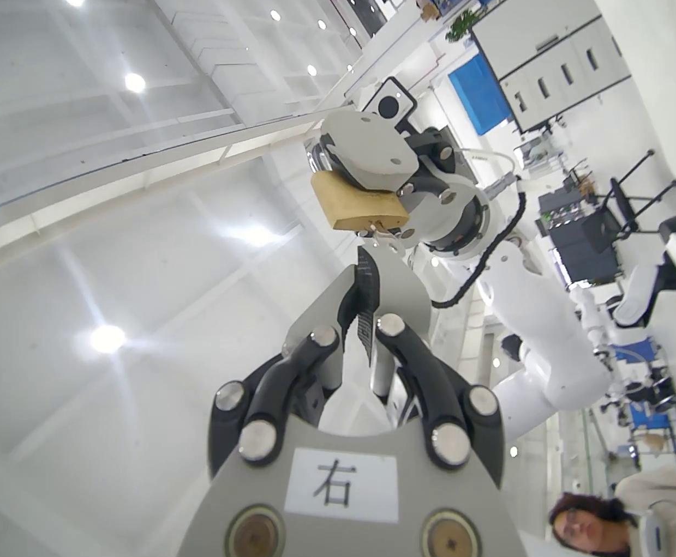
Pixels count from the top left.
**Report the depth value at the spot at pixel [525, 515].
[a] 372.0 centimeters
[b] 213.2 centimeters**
[a] 372.0 centimeters

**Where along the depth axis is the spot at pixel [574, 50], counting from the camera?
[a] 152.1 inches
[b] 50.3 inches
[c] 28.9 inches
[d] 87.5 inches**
[b] 50.3 inches

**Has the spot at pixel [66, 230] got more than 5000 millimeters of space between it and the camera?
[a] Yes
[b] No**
[b] No

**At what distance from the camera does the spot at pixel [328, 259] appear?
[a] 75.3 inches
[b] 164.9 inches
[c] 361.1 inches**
[b] 164.9 inches

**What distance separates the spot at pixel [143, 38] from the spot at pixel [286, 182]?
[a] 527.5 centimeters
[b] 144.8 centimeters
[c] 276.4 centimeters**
[c] 276.4 centimeters

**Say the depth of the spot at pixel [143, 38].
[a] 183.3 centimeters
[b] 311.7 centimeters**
[b] 311.7 centimeters

